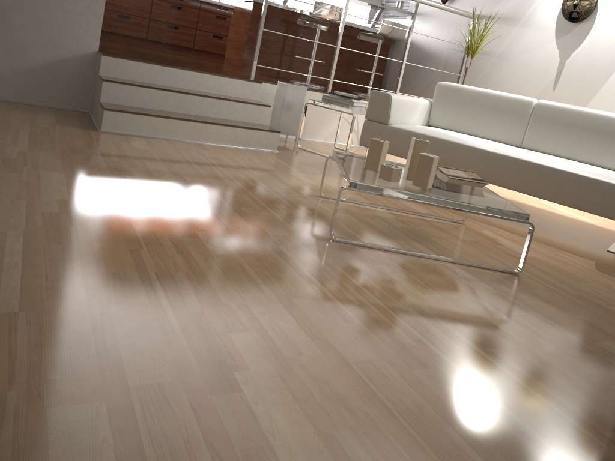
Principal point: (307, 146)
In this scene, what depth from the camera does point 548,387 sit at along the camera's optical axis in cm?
128

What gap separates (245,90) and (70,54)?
1.28 metres

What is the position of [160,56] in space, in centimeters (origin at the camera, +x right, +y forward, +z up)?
(-143, 512, 87)

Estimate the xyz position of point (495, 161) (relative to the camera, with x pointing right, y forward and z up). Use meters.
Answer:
(1.09, 3.05, -0.09)

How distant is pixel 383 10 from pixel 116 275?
541cm

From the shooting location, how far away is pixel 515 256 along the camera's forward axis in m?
2.36

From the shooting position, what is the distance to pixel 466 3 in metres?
5.50

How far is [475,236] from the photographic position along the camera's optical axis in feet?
8.41

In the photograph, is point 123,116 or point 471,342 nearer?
point 471,342

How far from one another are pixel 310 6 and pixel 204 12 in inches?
79.2

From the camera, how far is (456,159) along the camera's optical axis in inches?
125

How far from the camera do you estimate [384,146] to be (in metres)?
2.33

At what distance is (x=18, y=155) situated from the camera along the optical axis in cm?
236

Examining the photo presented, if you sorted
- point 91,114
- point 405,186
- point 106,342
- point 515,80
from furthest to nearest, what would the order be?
point 515,80 > point 91,114 > point 405,186 > point 106,342

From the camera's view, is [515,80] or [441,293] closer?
[441,293]

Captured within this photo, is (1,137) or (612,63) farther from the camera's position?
(612,63)

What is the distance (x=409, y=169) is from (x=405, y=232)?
0.32 meters

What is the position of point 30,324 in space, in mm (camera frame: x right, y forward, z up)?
(-581, 1105, -374)

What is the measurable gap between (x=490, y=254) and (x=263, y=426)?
164 centimetres

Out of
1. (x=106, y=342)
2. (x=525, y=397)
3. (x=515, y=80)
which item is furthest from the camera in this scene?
(x=515, y=80)

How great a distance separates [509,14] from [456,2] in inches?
30.9

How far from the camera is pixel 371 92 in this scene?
3545 mm

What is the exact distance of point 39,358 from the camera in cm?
100
